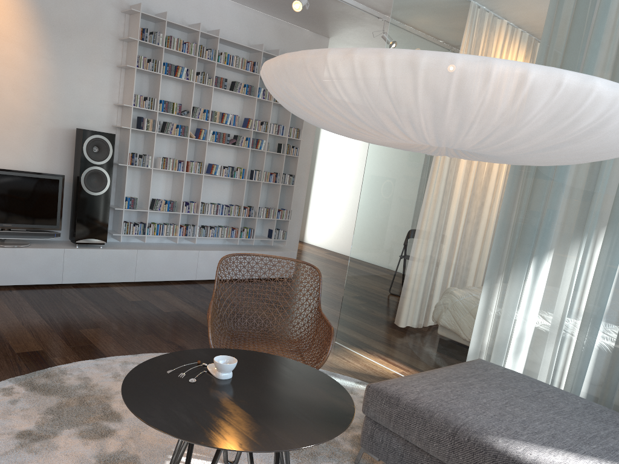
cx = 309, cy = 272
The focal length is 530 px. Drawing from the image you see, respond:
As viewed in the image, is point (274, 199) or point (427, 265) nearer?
point (427, 265)

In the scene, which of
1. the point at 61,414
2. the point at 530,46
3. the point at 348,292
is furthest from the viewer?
the point at 348,292

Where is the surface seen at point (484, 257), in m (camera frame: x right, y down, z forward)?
(1.06, -0.09, 3.23)

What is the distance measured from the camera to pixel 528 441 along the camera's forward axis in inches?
78.9

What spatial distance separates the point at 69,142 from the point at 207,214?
1428 mm

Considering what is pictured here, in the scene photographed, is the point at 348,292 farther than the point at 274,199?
No

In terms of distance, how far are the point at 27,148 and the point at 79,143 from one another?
0.44m

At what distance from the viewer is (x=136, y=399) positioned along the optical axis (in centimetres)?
178

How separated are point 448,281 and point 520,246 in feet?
1.71

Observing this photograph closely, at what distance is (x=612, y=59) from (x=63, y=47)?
13.3 ft

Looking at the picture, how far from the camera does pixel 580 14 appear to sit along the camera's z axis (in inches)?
110

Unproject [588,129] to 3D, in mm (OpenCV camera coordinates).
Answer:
(782, -400, 1498)

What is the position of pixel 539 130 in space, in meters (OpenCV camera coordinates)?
(0.65, -0.40, 1.51)

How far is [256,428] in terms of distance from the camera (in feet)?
5.61

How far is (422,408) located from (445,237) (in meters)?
1.51

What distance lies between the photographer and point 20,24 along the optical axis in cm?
421

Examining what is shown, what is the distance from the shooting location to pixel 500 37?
3134mm

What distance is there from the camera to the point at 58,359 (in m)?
3.12

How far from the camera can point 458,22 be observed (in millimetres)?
3339

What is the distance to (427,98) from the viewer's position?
145 centimetres

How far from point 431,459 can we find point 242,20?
15.7ft

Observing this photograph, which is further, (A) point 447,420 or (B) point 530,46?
(B) point 530,46

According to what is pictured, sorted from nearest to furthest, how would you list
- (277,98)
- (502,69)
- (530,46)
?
(502,69), (277,98), (530,46)
